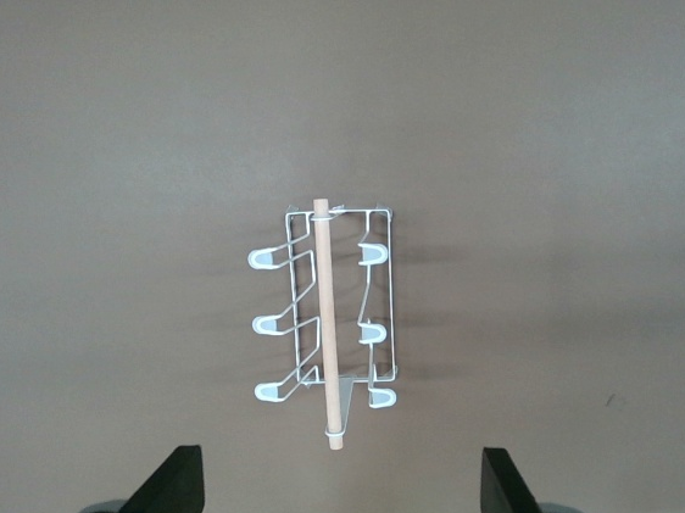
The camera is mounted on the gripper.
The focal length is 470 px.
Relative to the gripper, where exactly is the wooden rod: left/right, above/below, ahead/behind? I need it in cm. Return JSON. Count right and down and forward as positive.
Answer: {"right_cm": -3.6, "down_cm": -12.3, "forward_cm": 27.6}
